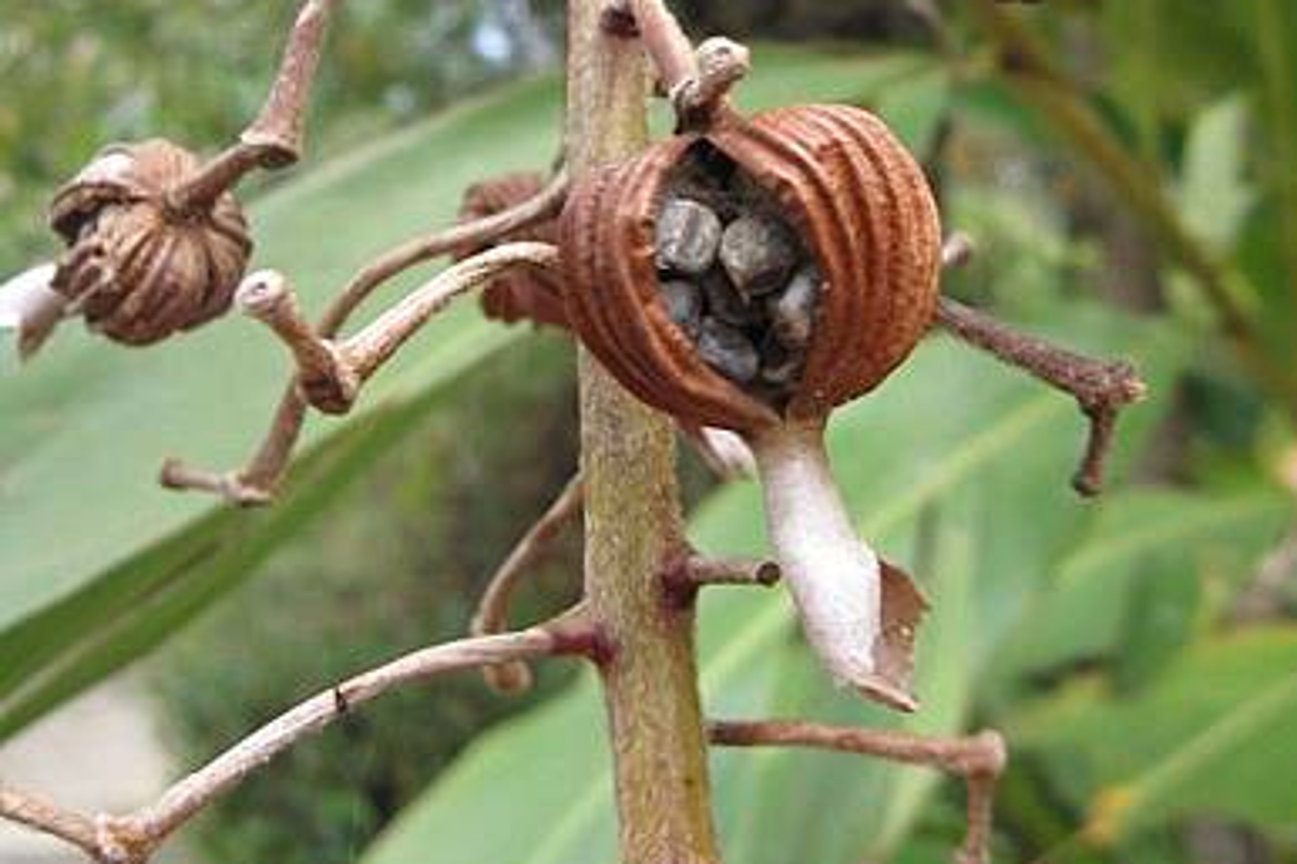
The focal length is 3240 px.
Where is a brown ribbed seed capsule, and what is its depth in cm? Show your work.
Location: (774, 327)
Endpoints: (714, 126), (888, 704)
Apparent size = √((888 - 714)² + (704 - 126)²) = 604 px
True size ≈ 3.2 cm
Distance from the camera = focal length × true size / apparent size = 3240 × 3.2 / 604 = 17.2 cm
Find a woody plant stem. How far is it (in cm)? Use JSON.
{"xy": [609, 408], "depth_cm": 19.0}
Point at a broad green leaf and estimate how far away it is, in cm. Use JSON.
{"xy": [552, 805], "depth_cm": 43.4}
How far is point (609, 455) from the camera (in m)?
0.190
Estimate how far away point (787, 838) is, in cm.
43.0
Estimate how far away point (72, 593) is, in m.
0.273
